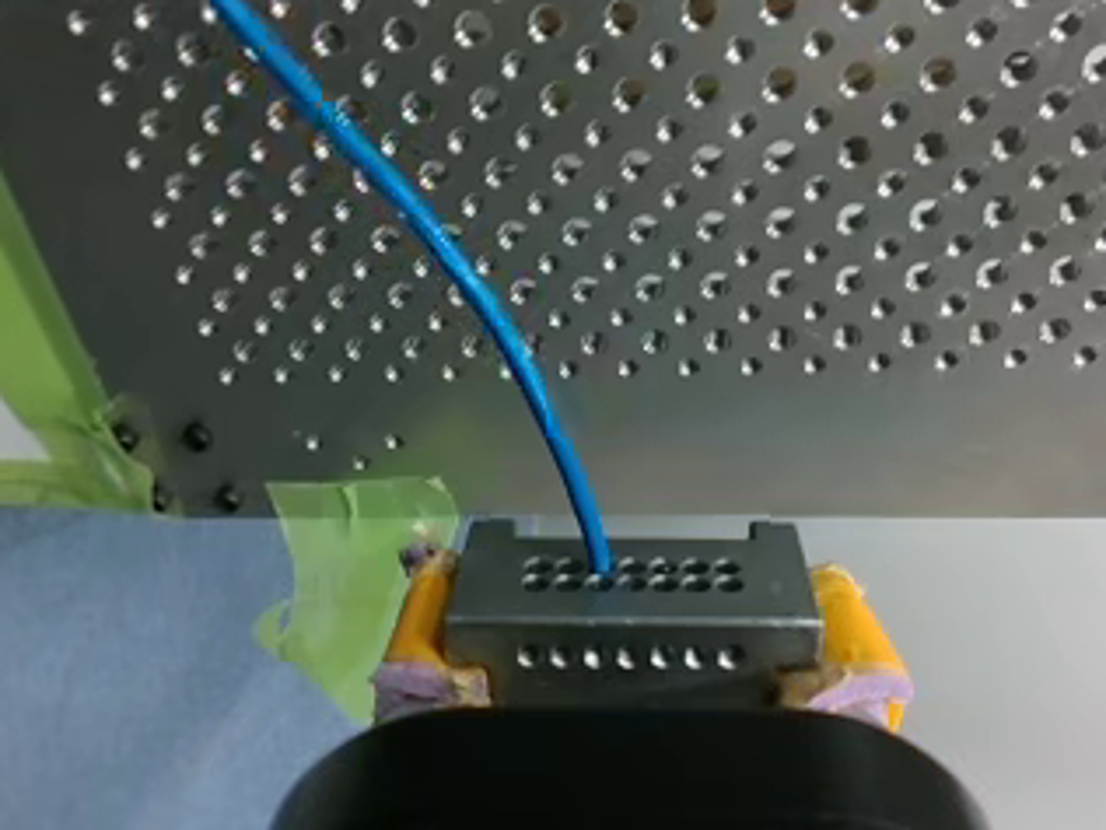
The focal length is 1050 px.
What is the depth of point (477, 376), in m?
0.354
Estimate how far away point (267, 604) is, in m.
0.554
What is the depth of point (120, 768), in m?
0.569
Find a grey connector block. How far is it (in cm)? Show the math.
Position in the image: (628, 600)
Edges: (449, 610), (817, 615)
Size in the image = √((817 - 449)² + (615 - 610)²) = 368 px
True size ≈ 4.4 cm
Distance from the camera = focal length · true size / size in the image = 1050 · 4.4 / 368 = 12.6 cm
